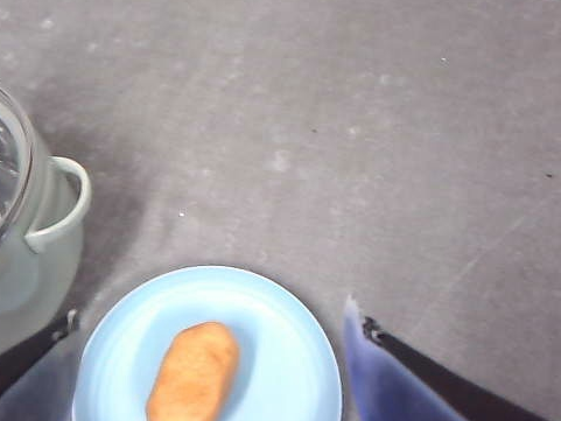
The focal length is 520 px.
Operator: State the lateral offset of the sage-green steamer at <41, 253> with respect to the gripper tips. Round it. Reply in plain English.
Robot: Around 12 centimetres to the left.
Operator: what's the forward distance to the sage-green steamer at <41, 253> from the fingertips along the approach axis
Round it. Reply in plain English.
Robot: 23 centimetres in the pointing direction.
Operator: what's the side-to-side gap from the fingers to the light-blue plate at <288, 413>
Round it. Reply in plain English.
Robot: Maybe 6 centimetres to the right.
Operator: fingers to the orange-brown potato at <191, 380> how far
Round it. Reply in plain English.
Robot: About 24 centimetres straight-line.
Operator: How far in front of the tool tip does the light-blue plate at <288, 413> sit along the gripper's pointing direction, ignoring sideways offset? Round it. Reply in plain English.
Robot: 20 centimetres ahead.
Operator: What vertical correction in the tool frame aligns the tool tip with the light-blue plate at <288, 413>? Round it. Reply in plain English.
Robot: Moving 20 centimetres down aligns it.
